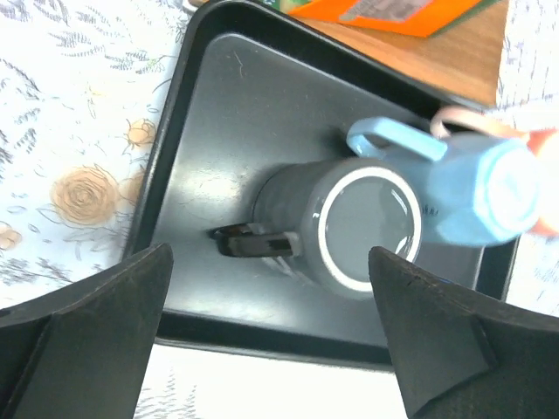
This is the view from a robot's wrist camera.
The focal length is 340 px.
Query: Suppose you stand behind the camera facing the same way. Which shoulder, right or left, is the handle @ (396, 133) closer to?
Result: right
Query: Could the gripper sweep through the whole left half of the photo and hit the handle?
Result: no
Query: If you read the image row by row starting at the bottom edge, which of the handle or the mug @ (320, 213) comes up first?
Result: the mug
